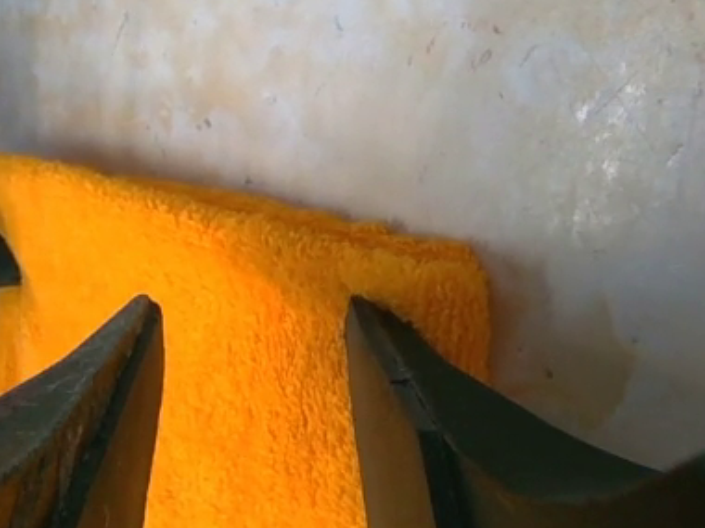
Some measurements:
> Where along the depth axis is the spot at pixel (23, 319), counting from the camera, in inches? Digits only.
11.3
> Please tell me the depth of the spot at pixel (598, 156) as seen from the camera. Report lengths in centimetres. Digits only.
11.5
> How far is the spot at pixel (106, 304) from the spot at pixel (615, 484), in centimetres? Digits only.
18.5
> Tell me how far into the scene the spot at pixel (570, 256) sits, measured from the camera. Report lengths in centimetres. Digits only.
12.1
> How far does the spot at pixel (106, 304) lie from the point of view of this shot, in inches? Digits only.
9.0
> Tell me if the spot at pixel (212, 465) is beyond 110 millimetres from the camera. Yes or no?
Yes
